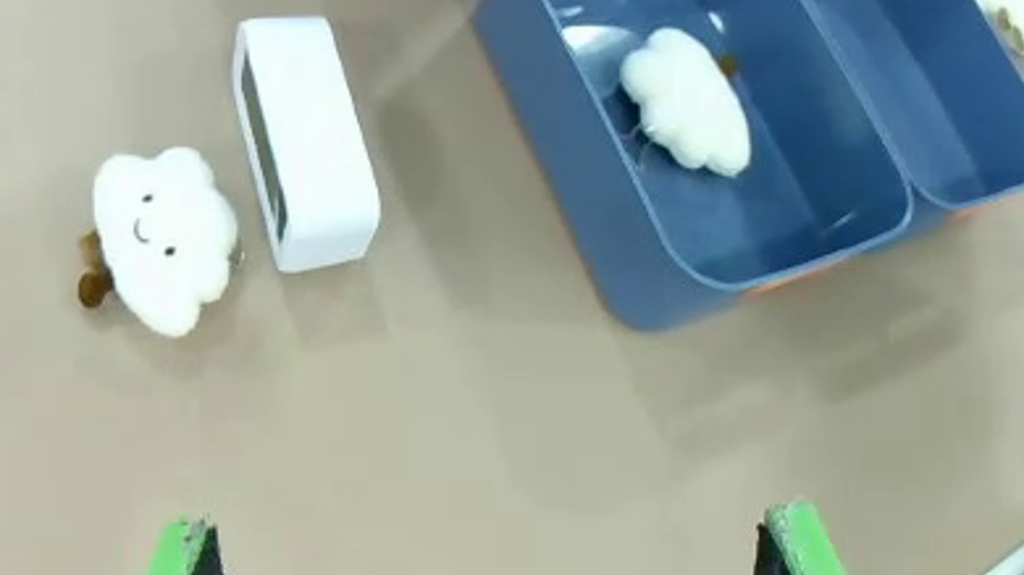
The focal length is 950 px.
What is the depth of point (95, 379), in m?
0.463
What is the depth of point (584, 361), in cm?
55.6
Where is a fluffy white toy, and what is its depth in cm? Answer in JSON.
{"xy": [678, 85], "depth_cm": 59.0}
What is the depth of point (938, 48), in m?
0.727
